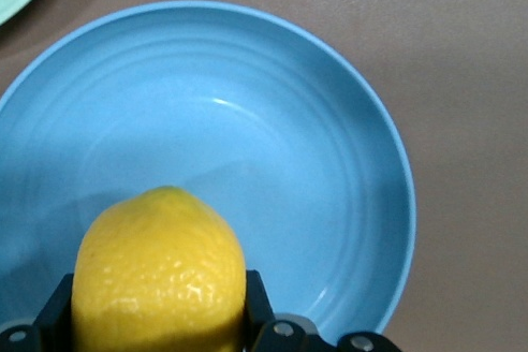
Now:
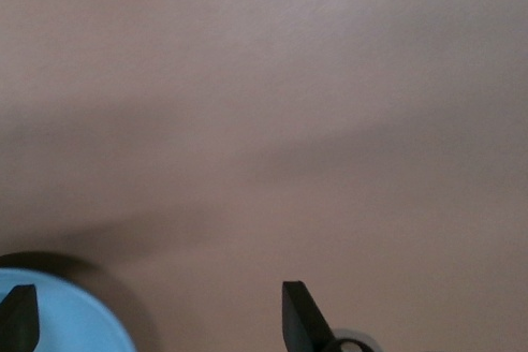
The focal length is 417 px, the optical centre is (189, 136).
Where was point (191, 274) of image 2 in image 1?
[473, 72]
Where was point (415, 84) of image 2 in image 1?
out of view
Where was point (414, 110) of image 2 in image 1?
out of view
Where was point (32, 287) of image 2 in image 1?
on the gripper
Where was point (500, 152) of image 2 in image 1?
out of view
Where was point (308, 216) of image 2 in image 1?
out of view
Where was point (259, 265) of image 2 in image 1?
out of view
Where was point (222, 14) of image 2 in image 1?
out of view
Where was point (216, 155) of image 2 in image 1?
out of view
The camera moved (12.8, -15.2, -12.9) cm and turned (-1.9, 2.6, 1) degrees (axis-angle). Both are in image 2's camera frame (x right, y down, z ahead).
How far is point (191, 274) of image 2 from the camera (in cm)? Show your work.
In image 1: (473, 72)
Lens distortion: small
Without the rotation = (473, 72) rotated by (1.9, -2.6, -1) degrees = (446, 55)
Shift in x = 446 − 191 = 255 px
Pixels from centre = 446 − 189 = 257 px
Depth = (focal length × move right − pixels from centre × move ahead) ÷ shift = (417 × 12.8 − 257 × (-12.9)) ÷ 255 = (5337.6 − (-3315.3)) ÷ 255 = 8652.9 ÷ 255 = 33.9 cm
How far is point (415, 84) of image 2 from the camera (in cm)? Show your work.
In image 1: out of view, so can't triangulate
Depth ≈ 31.5 cm
